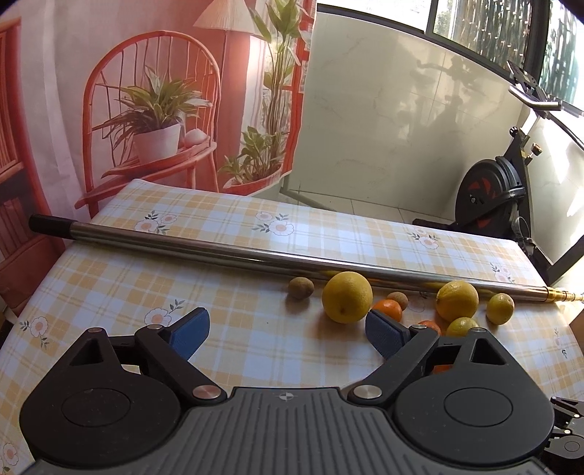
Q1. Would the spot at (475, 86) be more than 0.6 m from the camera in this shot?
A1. Yes.

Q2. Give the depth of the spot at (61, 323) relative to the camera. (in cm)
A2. 23.3 cm.

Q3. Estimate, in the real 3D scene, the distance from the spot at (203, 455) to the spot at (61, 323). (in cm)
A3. 32.2 cm.

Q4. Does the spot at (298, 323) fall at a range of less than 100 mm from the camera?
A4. No.

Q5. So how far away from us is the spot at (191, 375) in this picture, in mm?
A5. 68 mm.

